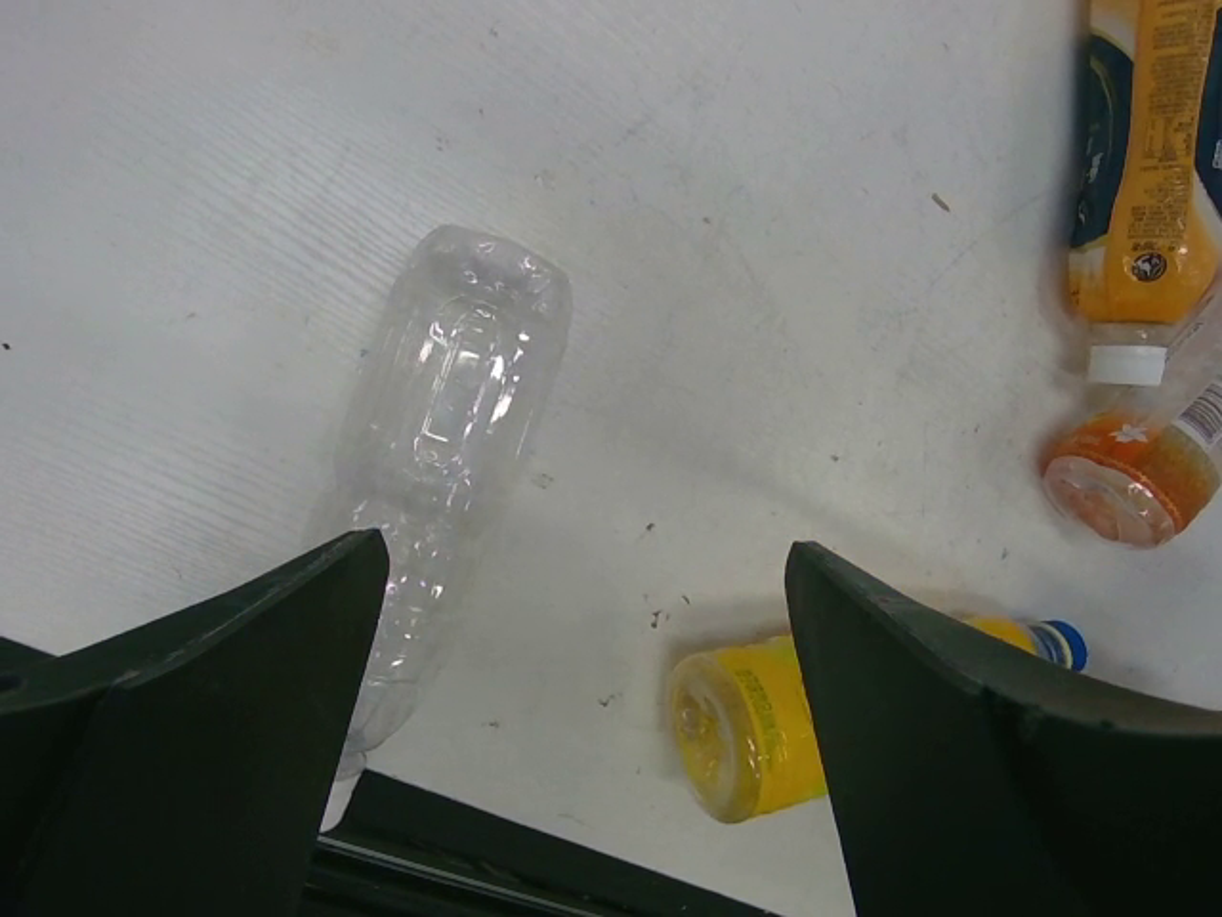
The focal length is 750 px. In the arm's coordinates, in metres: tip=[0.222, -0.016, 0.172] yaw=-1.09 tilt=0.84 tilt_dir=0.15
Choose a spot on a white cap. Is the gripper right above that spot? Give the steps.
White cap: pixel (1117, 363)
Going straight down, the gripper lands at: (465, 470)
Error right in the picture ≈ 0.304 m
Error up in the picture ≈ 0.046 m
Picture right, in the arm's axes = (cos(yaw), sin(yaw)) = (cos(-1.09), sin(-1.09)) = (0.462, -0.887)
Picture up, in the arm's axes = (-sin(yaw), cos(yaw)) = (0.887, 0.462)
Move = error right × picture right + error up × picture up = 0.304 × (0.462, -0.887) + 0.046 × (0.887, 0.462) = (0.181, -0.248) m
Target = tip + move = (0.222, -0.016) + (0.181, -0.248) = (0.403, -0.264) m
Length of the move = √(0.181² + (-0.248)²) = 0.307 m
Lined up (within 0.02 m)? 0.307 ≥ 0.02, so no
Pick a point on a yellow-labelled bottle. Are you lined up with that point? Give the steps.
Yellow-labelled bottle: pixel (736, 698)
Going straight down, the gripper lands at: (465, 470)
Error right in the picture ≈ 0.095 m
Error up in the picture ≈ -0.086 m
Picture right, in the arm's axes = (cos(yaw), sin(yaw)) = (cos(-1.09), sin(-1.09)) = (0.462, -0.887)
Picture up, in the arm's axes = (-sin(yaw), cos(yaw)) = (0.887, 0.462)
Move = error right × picture right + error up × picture up = 0.095 × (0.462, -0.887) + (-0.086) × (0.887, 0.462) = (-0.032, -0.124) m
Target = tip + move = (0.222, -0.016) + (-0.032, -0.124) = (0.190, -0.140) m
Length of the move = √((-0.032)² + (-0.124)²) = 0.128 m
Lined up (within 0.02 m)? 0.128 ≥ 0.02, so no
